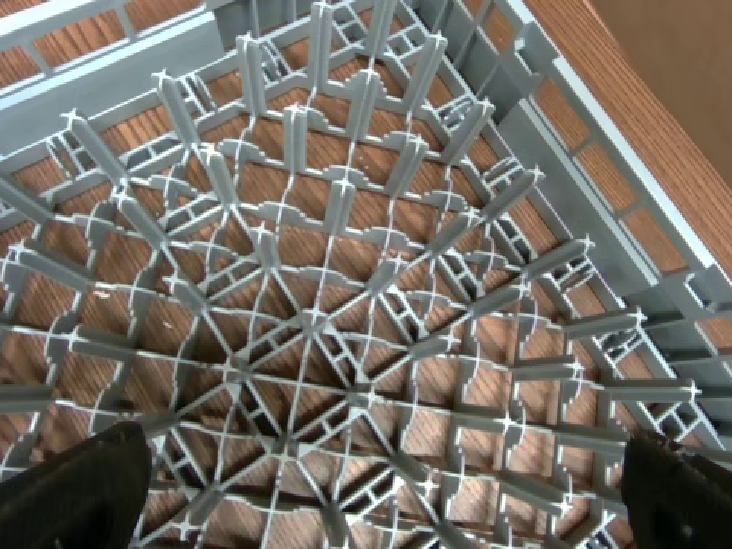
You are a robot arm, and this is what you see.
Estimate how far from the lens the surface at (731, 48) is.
Approximately 377 mm.

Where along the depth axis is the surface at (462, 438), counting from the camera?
About 344 mm.

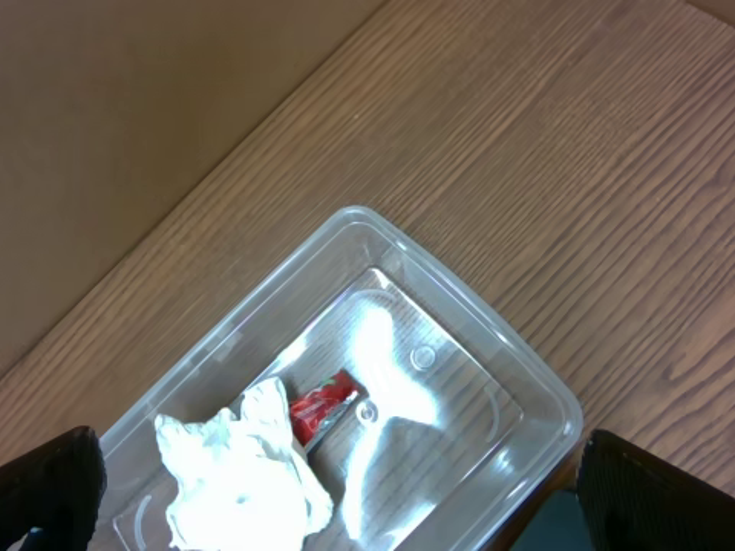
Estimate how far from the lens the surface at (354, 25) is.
Approximately 455 mm.

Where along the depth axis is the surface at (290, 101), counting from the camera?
About 452 mm.

